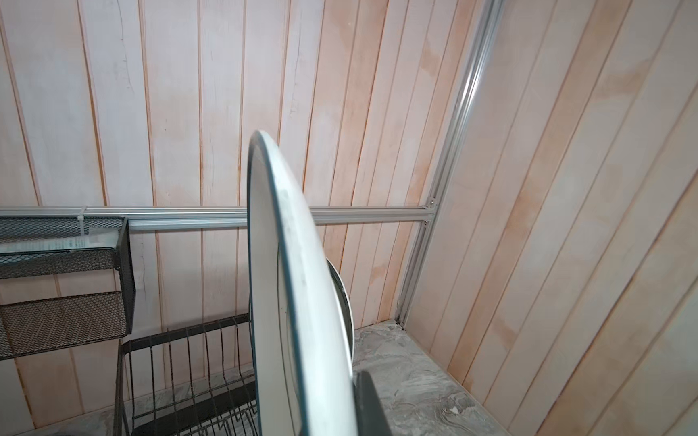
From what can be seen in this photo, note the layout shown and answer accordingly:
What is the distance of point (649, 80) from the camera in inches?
19.90

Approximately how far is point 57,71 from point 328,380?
544 millimetres

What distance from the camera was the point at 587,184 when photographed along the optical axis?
57.0 cm

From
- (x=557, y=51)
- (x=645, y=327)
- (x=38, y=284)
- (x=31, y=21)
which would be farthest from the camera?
(x=557, y=51)

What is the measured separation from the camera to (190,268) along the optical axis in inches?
21.30

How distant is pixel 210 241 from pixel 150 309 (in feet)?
0.555

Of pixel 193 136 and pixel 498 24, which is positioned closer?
pixel 193 136

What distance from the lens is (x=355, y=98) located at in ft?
2.044

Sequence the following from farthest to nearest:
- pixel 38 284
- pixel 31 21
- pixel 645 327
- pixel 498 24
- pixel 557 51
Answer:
pixel 498 24
pixel 557 51
pixel 645 327
pixel 38 284
pixel 31 21

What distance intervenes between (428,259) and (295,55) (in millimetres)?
654

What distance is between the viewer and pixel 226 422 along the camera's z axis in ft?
1.693

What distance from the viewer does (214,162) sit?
510 mm

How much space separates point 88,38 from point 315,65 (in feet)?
1.129

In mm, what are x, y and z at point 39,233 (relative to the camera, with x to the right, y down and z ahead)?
(-431, 20, 366)

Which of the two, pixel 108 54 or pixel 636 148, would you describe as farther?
pixel 636 148

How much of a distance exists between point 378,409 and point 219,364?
71.1 cm

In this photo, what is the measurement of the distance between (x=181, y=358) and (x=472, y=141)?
88.2 cm

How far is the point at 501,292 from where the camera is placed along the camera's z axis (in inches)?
27.73

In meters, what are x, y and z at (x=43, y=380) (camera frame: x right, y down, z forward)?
(-0.544, 0.269, 0.454)

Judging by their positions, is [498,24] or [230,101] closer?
[230,101]

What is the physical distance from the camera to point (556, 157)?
613 millimetres

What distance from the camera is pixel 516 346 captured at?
2.215 ft

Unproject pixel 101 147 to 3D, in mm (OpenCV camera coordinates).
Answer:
(-383, -101, 416)
